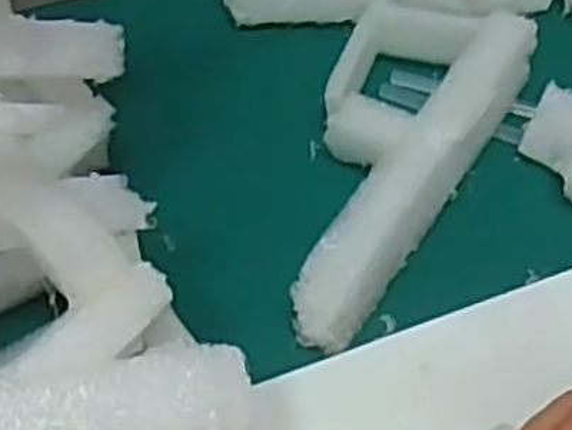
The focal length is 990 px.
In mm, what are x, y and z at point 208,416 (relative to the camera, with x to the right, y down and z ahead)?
(-25, 66, 327)

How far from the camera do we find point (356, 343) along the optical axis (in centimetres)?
42.4

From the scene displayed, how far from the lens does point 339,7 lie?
0.529 metres

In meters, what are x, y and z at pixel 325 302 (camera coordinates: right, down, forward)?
(0.016, 0.036, 0.406)

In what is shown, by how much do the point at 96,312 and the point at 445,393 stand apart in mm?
154

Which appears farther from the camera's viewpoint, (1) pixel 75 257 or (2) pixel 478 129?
(2) pixel 478 129

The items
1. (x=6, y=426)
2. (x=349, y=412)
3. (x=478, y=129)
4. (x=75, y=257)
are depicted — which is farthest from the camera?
(x=478, y=129)

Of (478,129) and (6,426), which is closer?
(6,426)

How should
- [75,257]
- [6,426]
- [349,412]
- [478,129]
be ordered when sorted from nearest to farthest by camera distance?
[6,426], [75,257], [349,412], [478,129]

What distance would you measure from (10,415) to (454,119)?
0.236 metres

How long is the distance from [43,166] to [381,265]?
0.473ft

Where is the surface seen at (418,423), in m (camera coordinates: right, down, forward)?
(0.053, 0.084, 0.396)

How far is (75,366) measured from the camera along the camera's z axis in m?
0.321

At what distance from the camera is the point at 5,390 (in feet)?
1.028

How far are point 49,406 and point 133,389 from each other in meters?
0.026

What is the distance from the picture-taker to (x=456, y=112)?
1.473 ft

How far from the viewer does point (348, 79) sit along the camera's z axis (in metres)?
0.478

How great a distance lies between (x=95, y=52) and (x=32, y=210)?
0.250 feet

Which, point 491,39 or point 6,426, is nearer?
point 6,426

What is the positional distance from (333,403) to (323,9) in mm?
226

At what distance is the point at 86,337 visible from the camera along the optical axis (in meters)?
0.328

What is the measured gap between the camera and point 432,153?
436 mm

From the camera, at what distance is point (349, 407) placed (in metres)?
0.401
